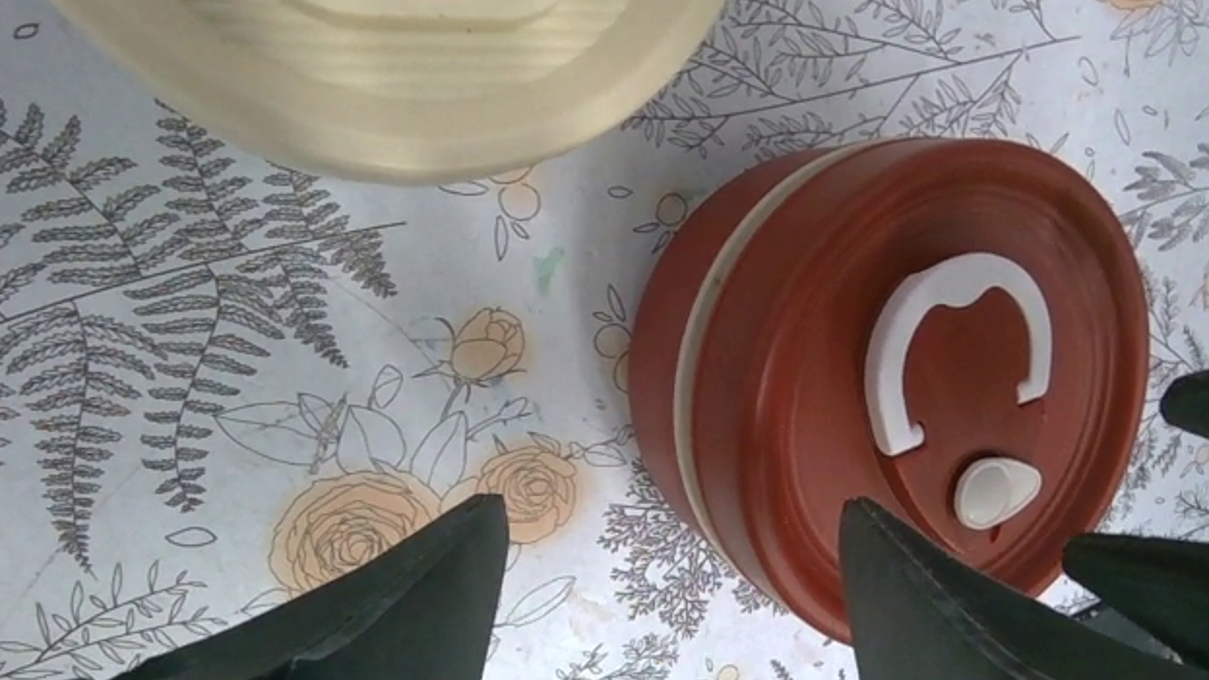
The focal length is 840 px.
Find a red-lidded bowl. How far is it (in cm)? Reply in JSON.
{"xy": [787, 262], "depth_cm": 15.9}
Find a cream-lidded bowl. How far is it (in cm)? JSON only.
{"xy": [382, 78], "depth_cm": 12.3}
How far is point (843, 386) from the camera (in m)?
0.17
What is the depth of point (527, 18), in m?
0.13
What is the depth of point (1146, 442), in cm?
31.5
